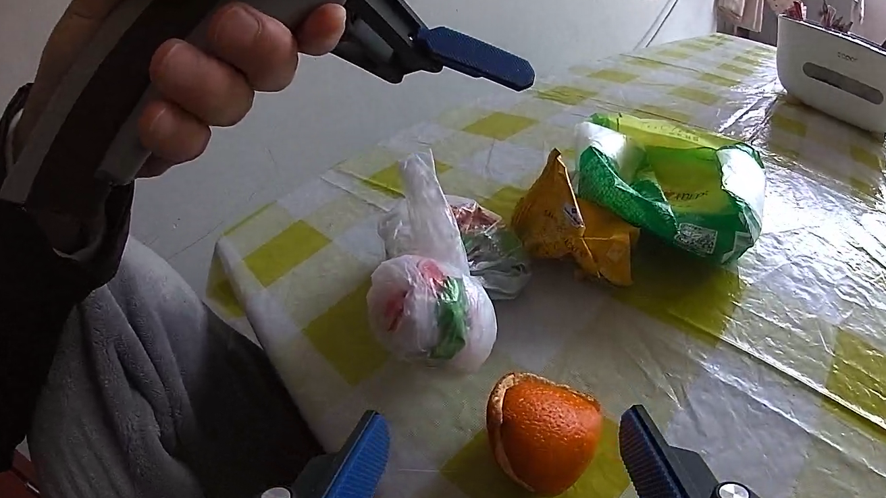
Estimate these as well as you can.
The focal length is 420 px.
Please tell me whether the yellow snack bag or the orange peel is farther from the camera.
yellow snack bag
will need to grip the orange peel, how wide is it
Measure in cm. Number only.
3.5
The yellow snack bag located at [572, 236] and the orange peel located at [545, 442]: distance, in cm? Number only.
9.9
